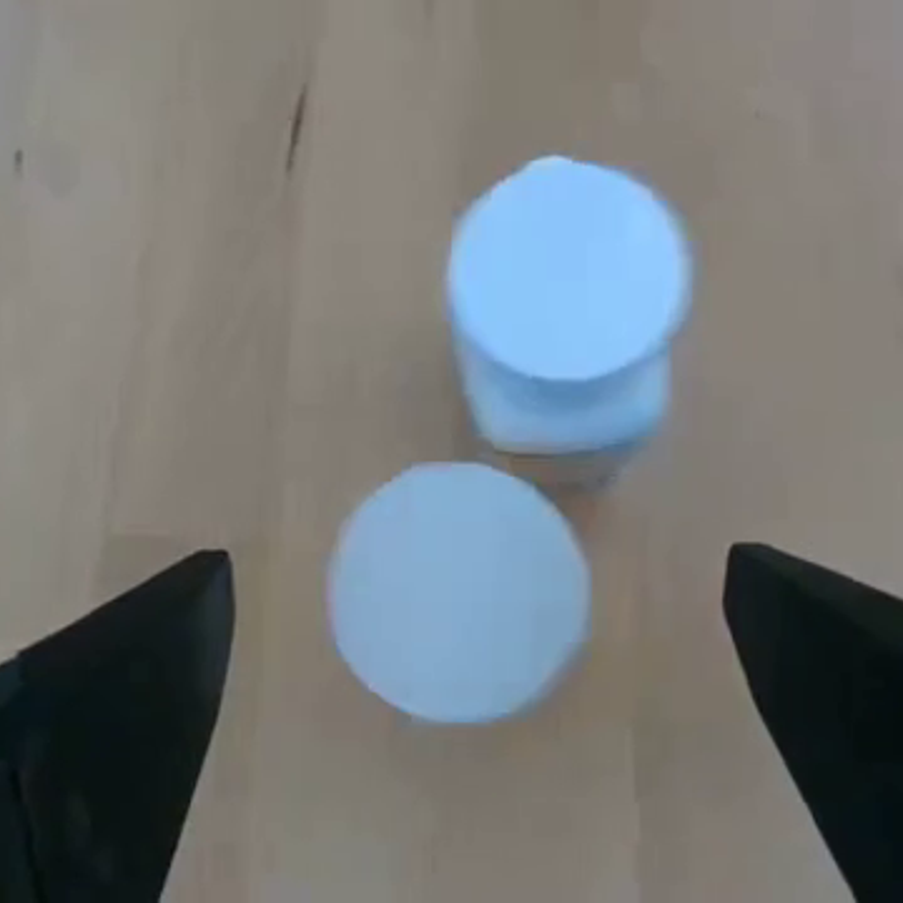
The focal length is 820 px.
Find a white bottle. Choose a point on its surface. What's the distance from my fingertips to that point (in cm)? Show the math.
Where the fingertips would meet: pixel (490, 588), depth ≈ 10.9 cm
White bottle: pixel (565, 277), depth ≈ 13.3 cm
Forward = object depth − fingertip depth = 13.3 − 10.9 = 2.4 cm
Right of the fingertips ≈ 1.5 cm
Down from the fingertips ≈ -4.7 cm
Total distance = √(forward² + right² + down²) = √(2.4² + 1.5² + (-4.7)²) = 5.5 cm
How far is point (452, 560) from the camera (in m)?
0.144
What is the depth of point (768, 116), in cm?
22.4
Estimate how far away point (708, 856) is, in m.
0.186
